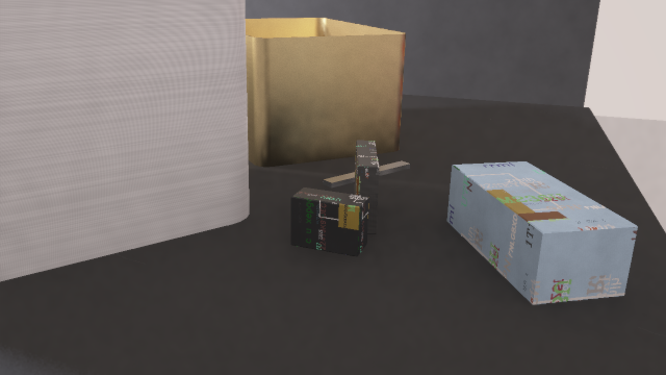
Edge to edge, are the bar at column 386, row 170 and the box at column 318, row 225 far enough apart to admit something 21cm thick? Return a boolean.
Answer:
false
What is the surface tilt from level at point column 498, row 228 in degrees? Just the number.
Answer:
90
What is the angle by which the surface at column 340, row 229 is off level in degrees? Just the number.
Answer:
90
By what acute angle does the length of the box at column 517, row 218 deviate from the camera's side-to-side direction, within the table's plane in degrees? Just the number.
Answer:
77
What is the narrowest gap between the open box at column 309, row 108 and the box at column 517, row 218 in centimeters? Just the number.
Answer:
22
